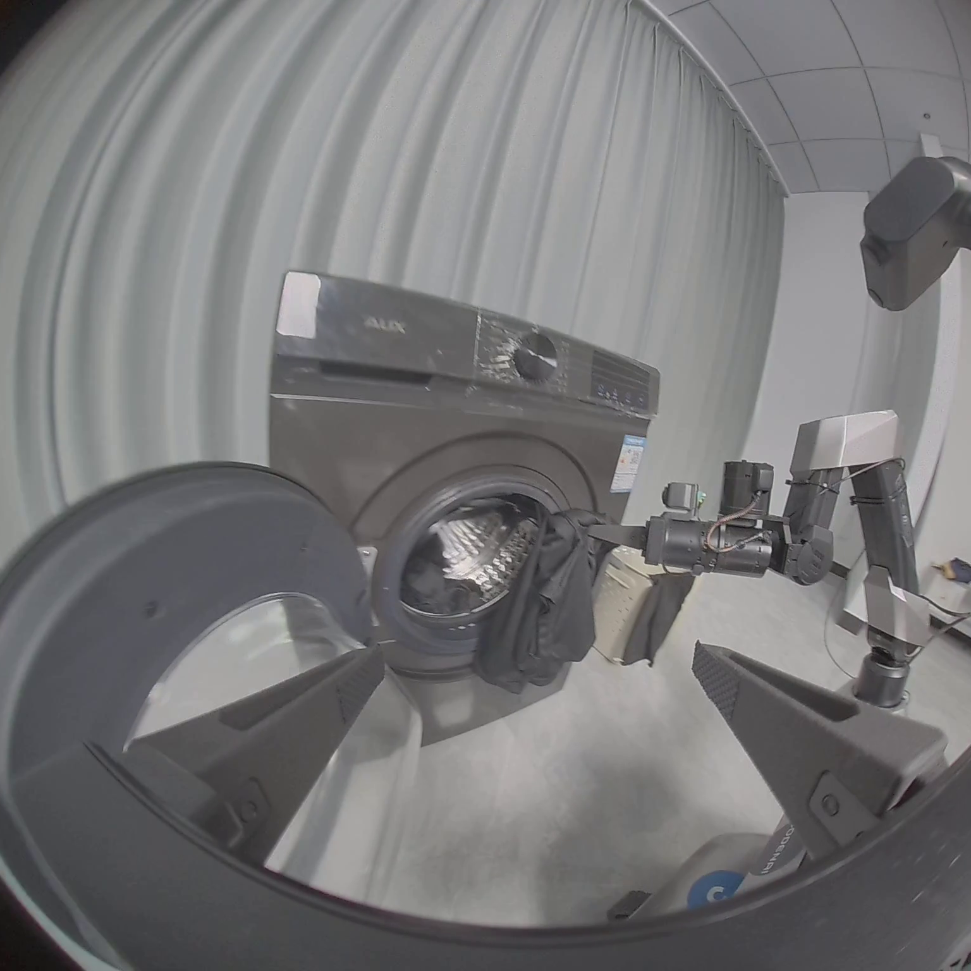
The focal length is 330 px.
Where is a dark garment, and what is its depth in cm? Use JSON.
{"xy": [542, 628], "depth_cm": 40.6}
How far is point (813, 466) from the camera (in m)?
0.300
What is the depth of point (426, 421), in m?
0.367
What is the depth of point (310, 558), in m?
0.227
